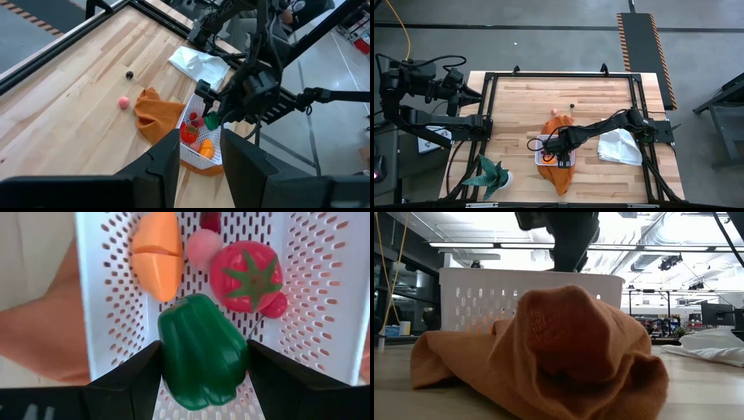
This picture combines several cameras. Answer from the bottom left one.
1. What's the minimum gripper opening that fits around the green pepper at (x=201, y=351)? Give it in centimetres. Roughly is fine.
About 4 centimetres, judging by the image.
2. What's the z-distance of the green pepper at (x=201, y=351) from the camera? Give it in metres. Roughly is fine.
I'd say 0.08 metres.
